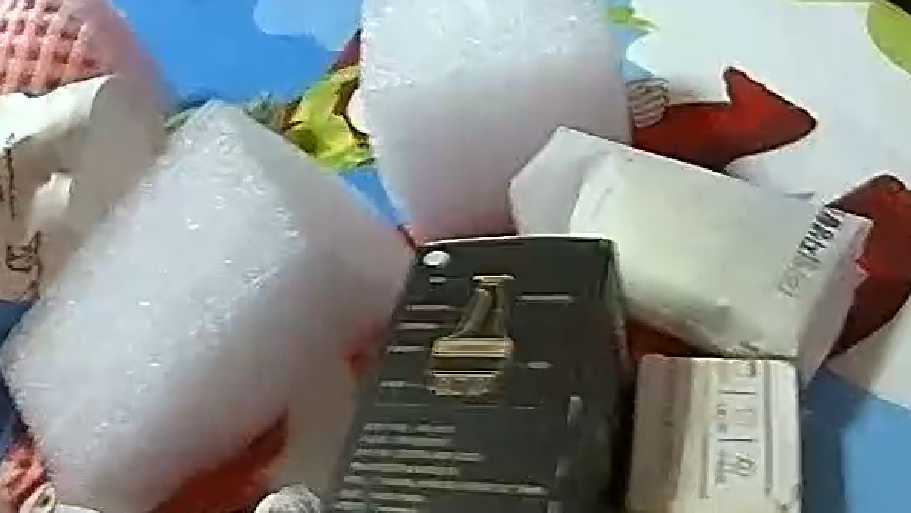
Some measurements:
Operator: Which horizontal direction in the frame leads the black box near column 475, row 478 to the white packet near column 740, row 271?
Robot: right
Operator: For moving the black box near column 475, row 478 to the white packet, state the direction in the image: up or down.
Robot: up
